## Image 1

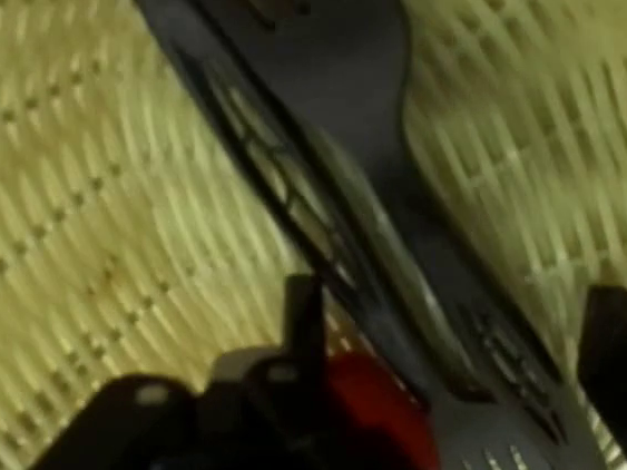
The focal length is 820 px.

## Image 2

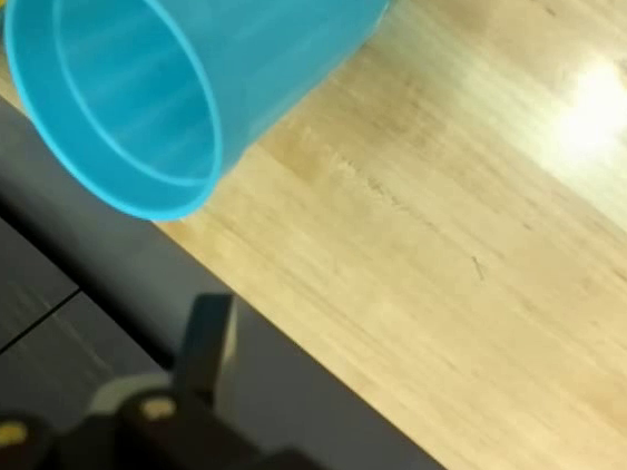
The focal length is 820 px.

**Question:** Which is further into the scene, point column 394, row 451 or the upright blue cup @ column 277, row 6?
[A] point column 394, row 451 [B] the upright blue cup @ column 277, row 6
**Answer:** [A]

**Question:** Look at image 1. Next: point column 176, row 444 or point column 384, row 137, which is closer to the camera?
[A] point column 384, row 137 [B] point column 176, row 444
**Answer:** [B]

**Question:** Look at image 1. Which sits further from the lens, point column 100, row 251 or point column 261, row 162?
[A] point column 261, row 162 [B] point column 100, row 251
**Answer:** [B]

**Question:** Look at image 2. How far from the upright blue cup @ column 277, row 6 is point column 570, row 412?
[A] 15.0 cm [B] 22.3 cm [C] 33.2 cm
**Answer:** [B]

